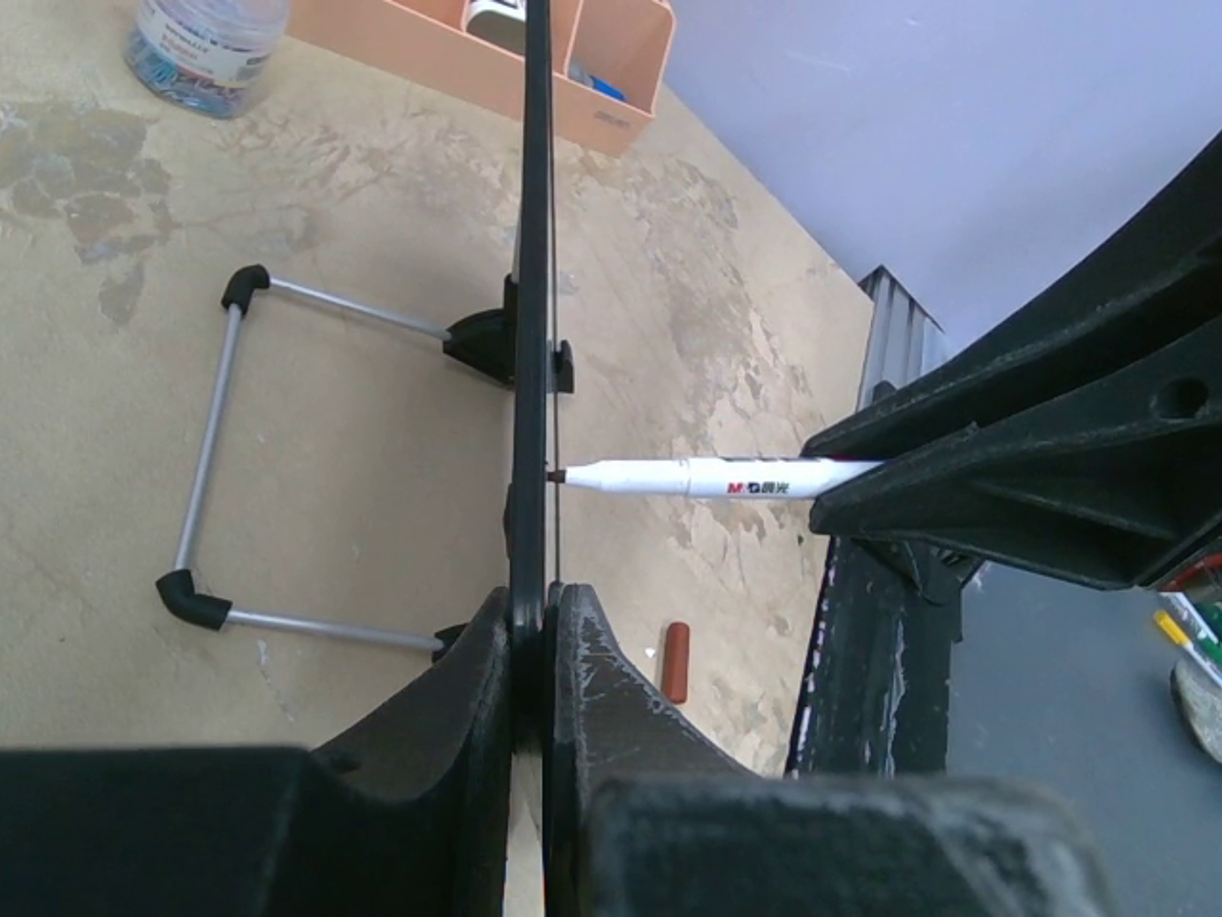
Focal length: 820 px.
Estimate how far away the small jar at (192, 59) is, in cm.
36.1
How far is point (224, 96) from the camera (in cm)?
38.1
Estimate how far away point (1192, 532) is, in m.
0.178
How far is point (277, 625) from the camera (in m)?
0.294
